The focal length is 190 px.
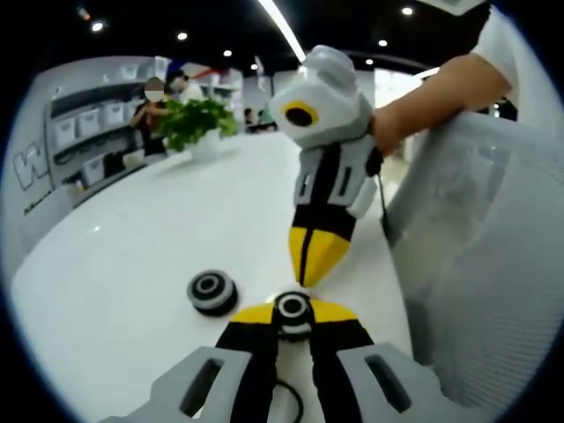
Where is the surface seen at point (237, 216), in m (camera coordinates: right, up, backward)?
(-0.078, 0.001, -0.280)

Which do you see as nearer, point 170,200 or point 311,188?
point 311,188

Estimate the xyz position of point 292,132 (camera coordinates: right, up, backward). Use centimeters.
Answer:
(0.3, 7.5, -15.5)

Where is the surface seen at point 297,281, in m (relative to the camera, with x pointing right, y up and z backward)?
(0.008, -0.054, -0.150)

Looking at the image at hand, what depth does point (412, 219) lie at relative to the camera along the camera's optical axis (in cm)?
20.8

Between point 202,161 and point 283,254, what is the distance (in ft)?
2.27

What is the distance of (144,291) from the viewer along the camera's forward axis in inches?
5.81

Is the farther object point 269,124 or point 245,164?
point 269,124

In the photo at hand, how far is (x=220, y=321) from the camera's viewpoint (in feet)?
0.42

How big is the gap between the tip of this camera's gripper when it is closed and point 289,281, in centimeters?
5.1

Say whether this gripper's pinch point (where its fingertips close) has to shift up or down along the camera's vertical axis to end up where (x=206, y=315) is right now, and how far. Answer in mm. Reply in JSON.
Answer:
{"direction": "down", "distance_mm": 25}

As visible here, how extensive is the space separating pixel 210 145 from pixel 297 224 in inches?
27.50

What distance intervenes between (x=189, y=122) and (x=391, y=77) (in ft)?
17.25

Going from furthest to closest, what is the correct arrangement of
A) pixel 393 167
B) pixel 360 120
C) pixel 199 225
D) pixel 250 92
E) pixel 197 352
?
pixel 250 92
pixel 393 167
pixel 199 225
pixel 360 120
pixel 197 352

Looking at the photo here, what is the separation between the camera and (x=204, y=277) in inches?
5.75

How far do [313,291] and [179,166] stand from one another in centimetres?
81.4

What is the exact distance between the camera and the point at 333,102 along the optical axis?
0.12 meters

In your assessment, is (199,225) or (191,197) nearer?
(199,225)

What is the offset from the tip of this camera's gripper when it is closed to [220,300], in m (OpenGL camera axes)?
(-0.056, -0.007, -0.013)

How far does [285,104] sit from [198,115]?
652mm

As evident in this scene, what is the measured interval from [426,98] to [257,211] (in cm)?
29.4

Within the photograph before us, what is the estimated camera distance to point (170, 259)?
7.69 inches

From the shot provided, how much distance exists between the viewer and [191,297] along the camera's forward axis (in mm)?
129

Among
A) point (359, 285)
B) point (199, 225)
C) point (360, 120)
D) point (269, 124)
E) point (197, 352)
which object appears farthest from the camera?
point (269, 124)

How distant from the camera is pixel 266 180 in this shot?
1.374 ft

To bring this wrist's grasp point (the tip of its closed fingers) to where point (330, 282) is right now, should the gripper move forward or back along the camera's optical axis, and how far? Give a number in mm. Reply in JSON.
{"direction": "forward", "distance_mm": 47}

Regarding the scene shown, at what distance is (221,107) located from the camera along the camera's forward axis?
0.63 metres
